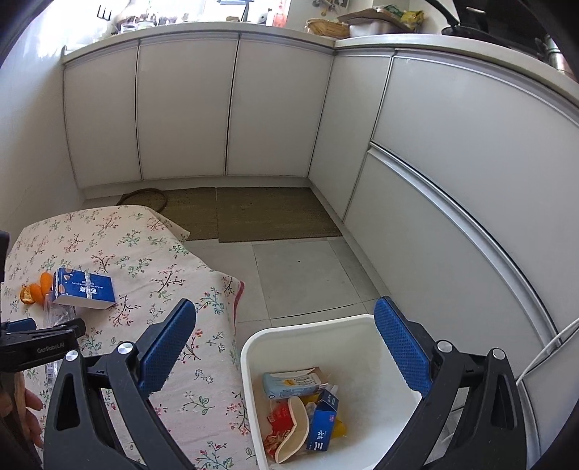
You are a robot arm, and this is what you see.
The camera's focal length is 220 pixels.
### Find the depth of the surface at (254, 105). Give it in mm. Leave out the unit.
786

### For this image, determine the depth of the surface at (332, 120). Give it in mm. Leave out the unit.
812

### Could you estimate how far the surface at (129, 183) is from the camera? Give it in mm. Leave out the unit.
852

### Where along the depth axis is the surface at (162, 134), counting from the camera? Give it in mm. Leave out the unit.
751

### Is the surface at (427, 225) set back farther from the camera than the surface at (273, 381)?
Yes.

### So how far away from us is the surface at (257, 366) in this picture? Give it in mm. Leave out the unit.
314

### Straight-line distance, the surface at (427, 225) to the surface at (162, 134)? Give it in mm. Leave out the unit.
978

